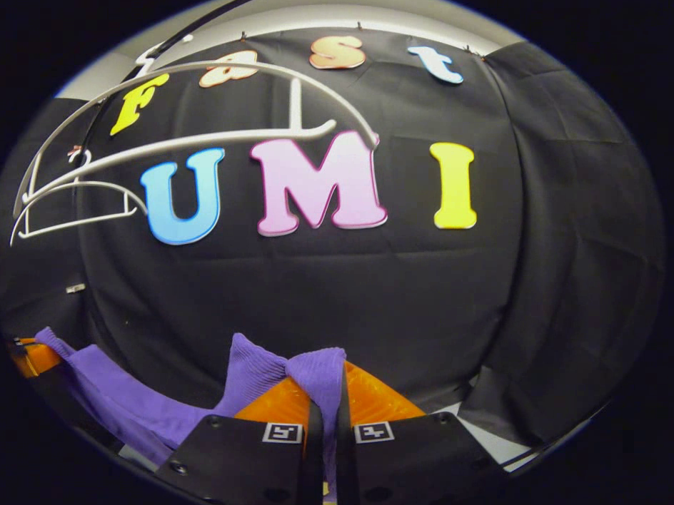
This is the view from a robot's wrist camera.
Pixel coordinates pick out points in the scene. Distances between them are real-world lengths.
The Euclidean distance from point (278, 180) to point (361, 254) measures 31.5 centimeters.
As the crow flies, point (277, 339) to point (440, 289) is 55.5 centimeters.
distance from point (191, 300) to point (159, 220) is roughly 31.2 centimeters
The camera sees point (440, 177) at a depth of 61.3 centimeters.
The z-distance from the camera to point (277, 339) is 65.4 centimeters.
